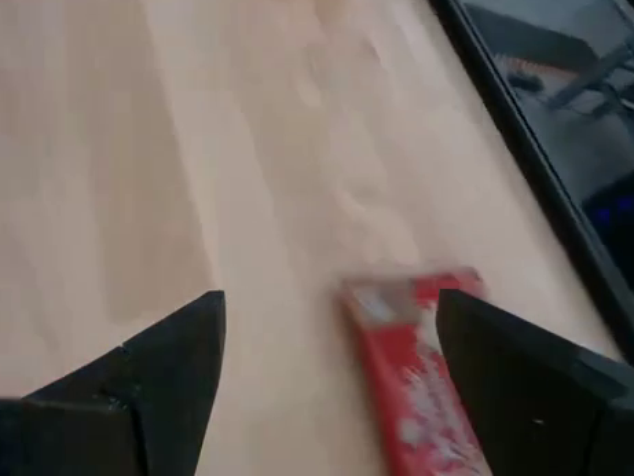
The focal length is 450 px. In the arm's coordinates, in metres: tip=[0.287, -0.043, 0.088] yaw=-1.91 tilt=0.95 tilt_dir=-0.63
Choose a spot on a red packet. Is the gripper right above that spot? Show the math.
Red packet: at (429, 442)
Spot straight below the gripper: (223, 384)
Offset right in the image ≈ 0.096 m
Offset up in the image ≈ -0.019 m
Image right, in the arm's axes = (cos(yaw), sin(yaw)) = (cos(-1.91), sin(-1.91)) = (-0.333, -0.943)
Image up, in the arm's axes = (-sin(yaw), cos(yaw)) = (0.943, -0.333)
Move = offset right · image right + offset up · image up = 0.096 · (-0.333, -0.943) + (-0.019) · (0.943, -0.333) = (-0.050, -0.084) m
Goal = tip + move = (0.287, -0.043) + (-0.050, -0.084) = (0.237, -0.127) m
Length of the move = √((-0.050)² + (-0.084)²) = 0.098 m
Lined up (within 0.02 m)? 0.098 ≥ 0.02, so no
